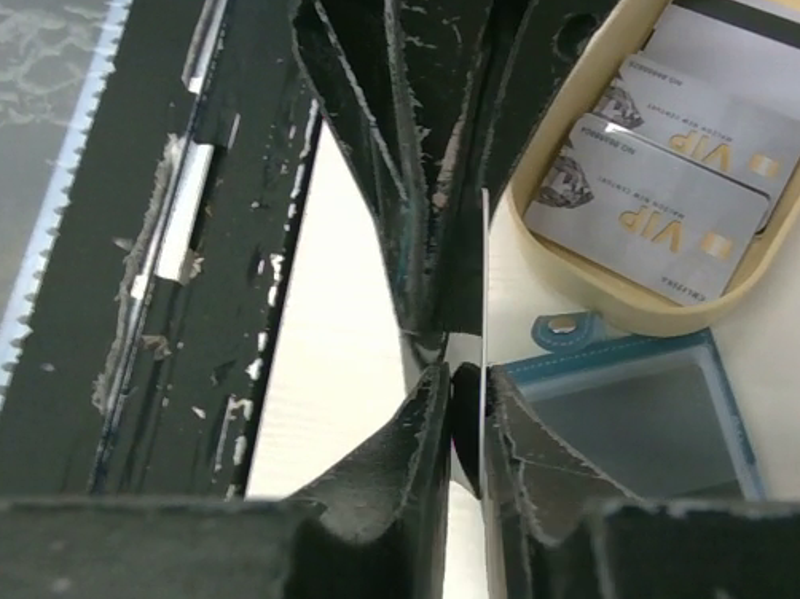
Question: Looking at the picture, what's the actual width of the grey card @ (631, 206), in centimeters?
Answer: Around 5.4 centimeters across.

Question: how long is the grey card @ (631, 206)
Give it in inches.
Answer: 3.3 inches, roughly.

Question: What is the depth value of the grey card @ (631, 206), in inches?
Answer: Approximately 11.1 inches.

